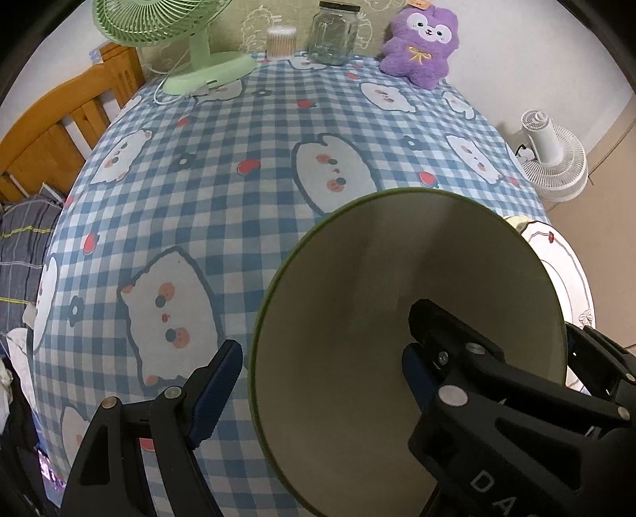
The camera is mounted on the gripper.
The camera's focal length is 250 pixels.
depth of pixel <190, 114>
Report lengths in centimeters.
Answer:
23.5 centimeters.
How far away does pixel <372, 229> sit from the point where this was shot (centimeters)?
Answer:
8.9 centimeters.
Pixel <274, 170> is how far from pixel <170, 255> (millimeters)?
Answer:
119 millimeters.
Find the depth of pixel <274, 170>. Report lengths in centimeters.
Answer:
20.8 centimeters.
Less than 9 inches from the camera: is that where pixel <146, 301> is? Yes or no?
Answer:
Yes.
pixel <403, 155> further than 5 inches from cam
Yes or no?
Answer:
Yes.
